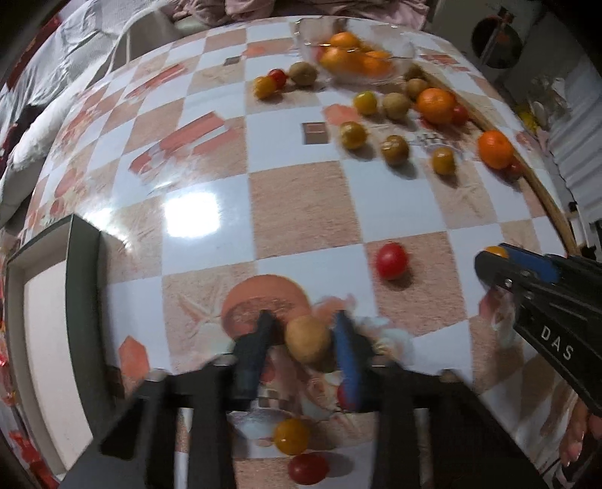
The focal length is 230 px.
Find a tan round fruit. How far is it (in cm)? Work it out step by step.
Pixel: (306, 335)
Edge pixels: (287, 348), (329, 329)
Span in the image = sqrt((329 - 287)^2 + (348 - 329)^2) = 46 px
Real span: about 2.3 cm
Distance from the camera = focal length * real span / span in the image = 230 * 2.3 / 46 = 11.5 cm
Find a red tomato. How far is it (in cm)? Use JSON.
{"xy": [391, 257], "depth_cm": 12.1}
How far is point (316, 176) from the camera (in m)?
0.15
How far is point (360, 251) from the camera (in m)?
0.14
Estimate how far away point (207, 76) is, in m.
0.19
